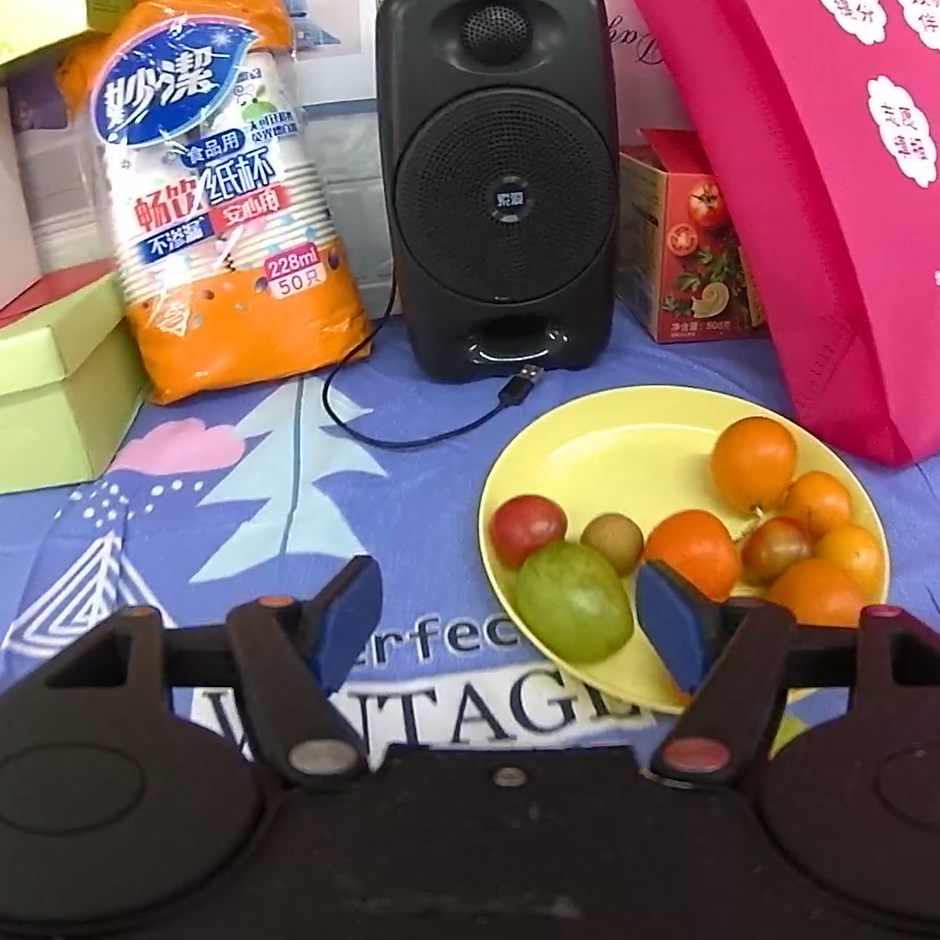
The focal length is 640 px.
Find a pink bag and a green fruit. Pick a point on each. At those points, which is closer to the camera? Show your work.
Pink bag: pixel (826, 16), depth ≈ 28.6 cm
Green fruit: pixel (570, 598), depth ≈ 21.9 cm
Depths: 21.9 < 28.6
Closer: green fruit
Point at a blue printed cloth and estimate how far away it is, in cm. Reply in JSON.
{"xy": [229, 499], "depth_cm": 29.9}
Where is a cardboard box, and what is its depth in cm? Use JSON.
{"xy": [685, 278], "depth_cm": 37.8}
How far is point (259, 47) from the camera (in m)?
0.313
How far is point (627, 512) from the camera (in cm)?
28.7
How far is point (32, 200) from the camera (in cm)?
34.6
